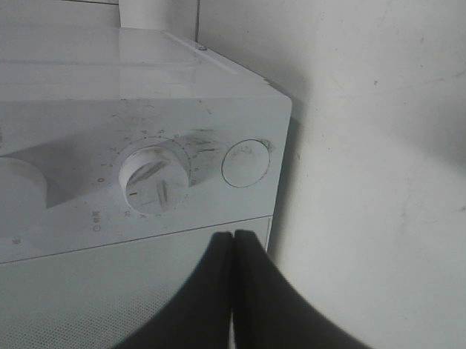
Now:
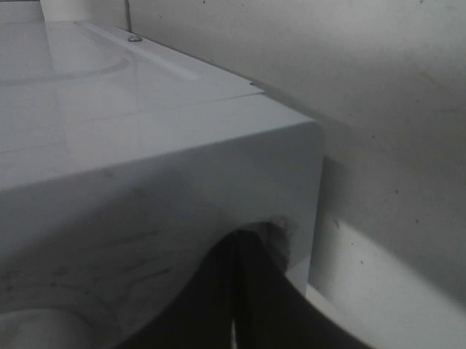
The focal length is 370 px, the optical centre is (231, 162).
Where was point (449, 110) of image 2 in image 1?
[341, 96]
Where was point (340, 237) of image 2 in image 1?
[300, 164]
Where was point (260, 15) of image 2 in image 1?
[275, 44]
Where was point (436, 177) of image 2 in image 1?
[336, 126]
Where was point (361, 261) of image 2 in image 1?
[307, 175]
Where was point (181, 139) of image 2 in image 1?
[227, 95]
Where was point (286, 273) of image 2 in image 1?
[267, 171]
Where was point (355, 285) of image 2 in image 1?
[304, 189]
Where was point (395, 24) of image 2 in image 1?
[327, 58]
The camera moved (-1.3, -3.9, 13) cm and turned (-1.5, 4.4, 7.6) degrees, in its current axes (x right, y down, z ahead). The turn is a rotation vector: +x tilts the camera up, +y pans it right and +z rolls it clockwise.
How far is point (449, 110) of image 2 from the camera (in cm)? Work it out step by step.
Match in image 1: (341, 96)
Lens distortion: small
With the camera's turn undone = (341, 96) rotated by (1.5, -4.4, -7.6) degrees = (301, 75)
Shift in x = 301 - 449 = -148 px
Pixels from centre = 301 - 231 = 70 px
Depth = (focal length × move right - pixels from centre × move ahead) / shift = (370 × (-1.3) - 70 × 13) / (-148) = (-481 - 910) / (-148) = -1391 / (-148) = 9.4 cm
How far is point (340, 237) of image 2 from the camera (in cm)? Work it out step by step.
Match in image 1: (300, 164)
Lens distortion: small
With the camera's turn undone = (300, 164) rotated by (1.5, -4.4, -7.6) degrees = (270, 147)
Shift in y = 147 - 237 = -90 px
Pixels from centre = 147 - 162 = -15 px
Depth = (focal length × move down - pixels from centre × move ahead) / shift = (370 × (-3.9) - (-15) × 13) / (-90) = (-1443 - (-195)) / (-90) = -1248 / (-90) = 13.9 cm
